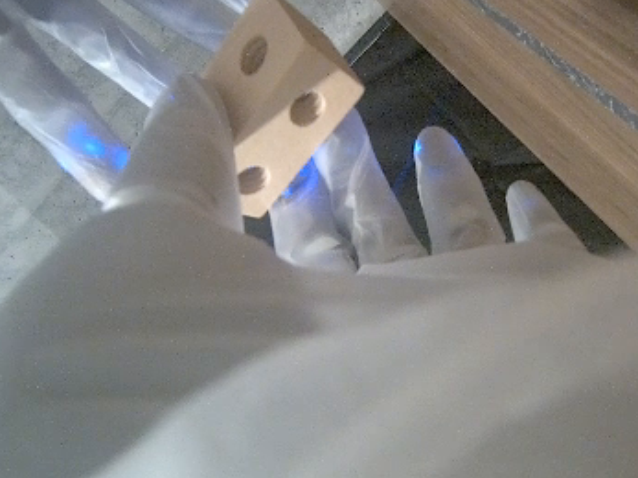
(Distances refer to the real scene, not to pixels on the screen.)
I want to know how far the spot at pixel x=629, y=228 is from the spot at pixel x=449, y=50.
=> 305 millimeters
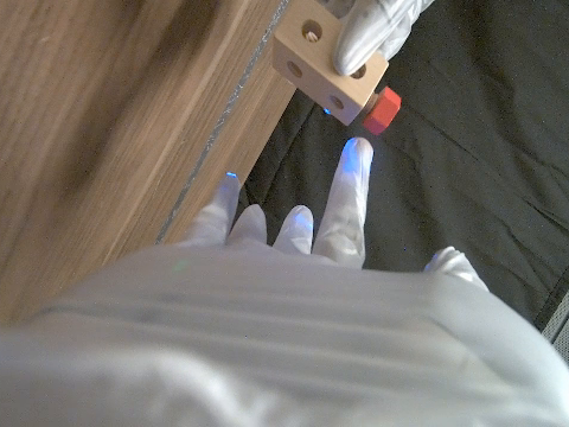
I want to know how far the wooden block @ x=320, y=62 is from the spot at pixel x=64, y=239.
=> 250 millimeters
